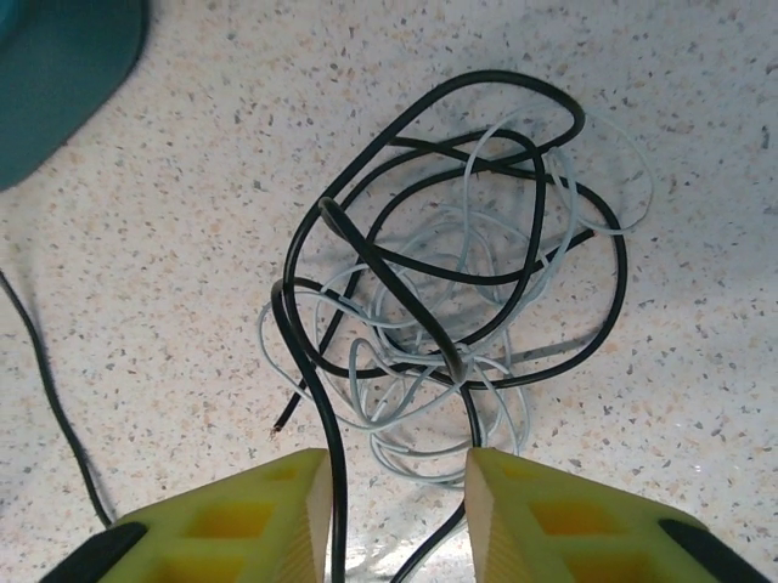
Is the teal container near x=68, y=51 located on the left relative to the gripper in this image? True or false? true
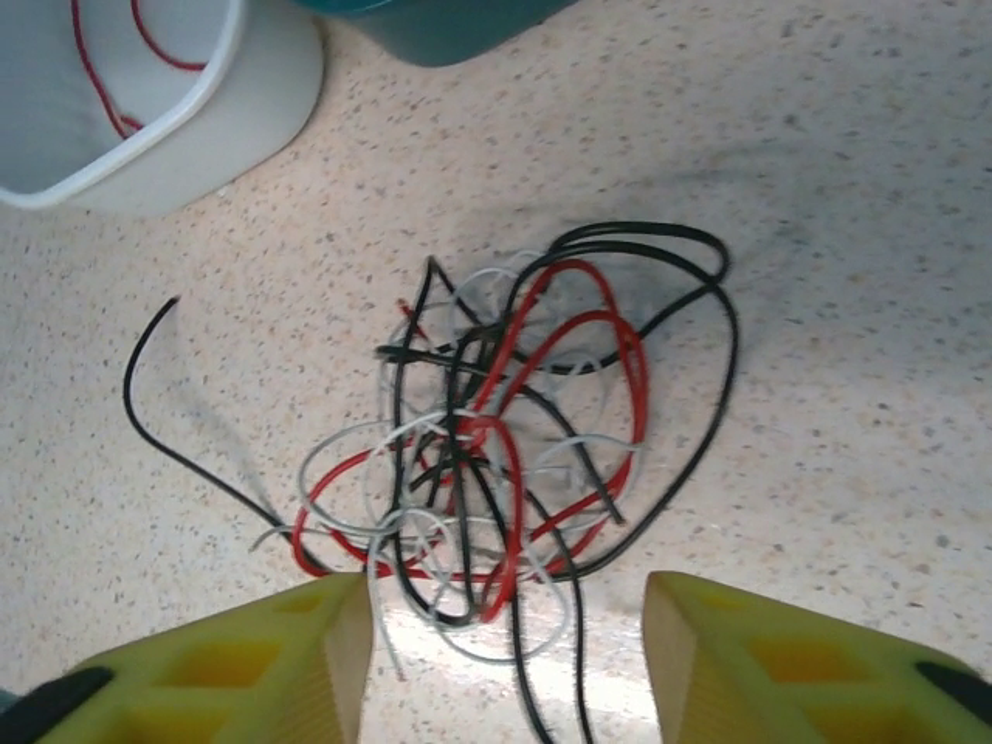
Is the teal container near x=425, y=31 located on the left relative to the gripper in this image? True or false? true
